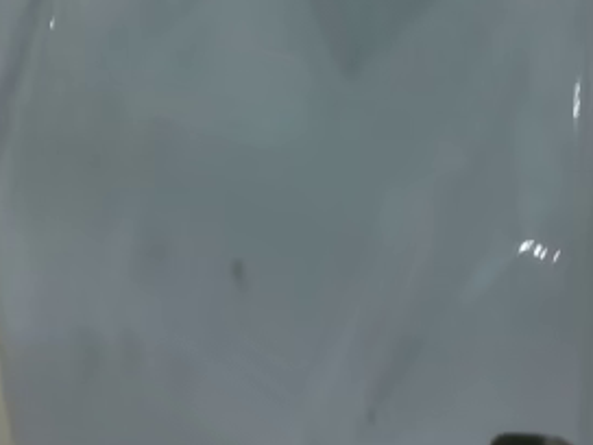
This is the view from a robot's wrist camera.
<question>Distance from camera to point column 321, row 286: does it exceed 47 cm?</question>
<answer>Nope</answer>
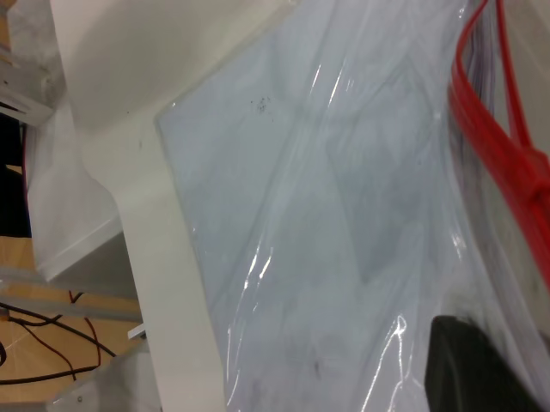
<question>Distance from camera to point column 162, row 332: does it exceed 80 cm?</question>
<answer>Nope</answer>
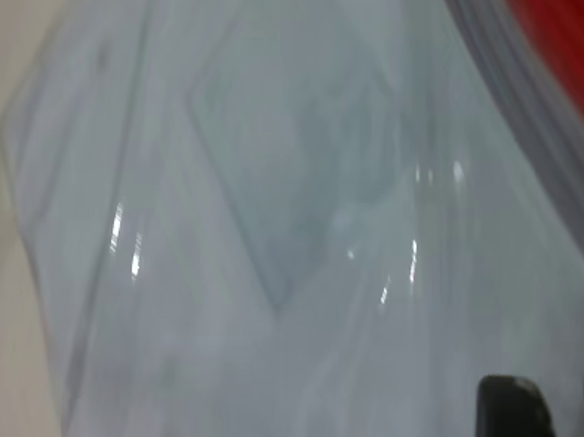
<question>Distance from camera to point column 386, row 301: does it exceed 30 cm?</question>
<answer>Nope</answer>
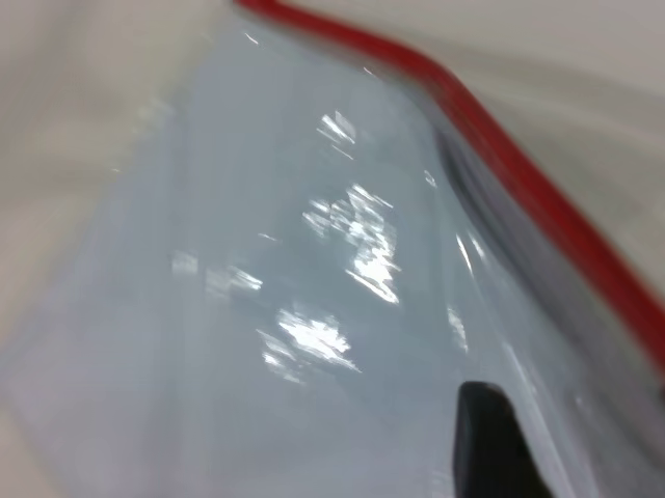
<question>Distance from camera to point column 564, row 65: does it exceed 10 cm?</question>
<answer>Yep</answer>
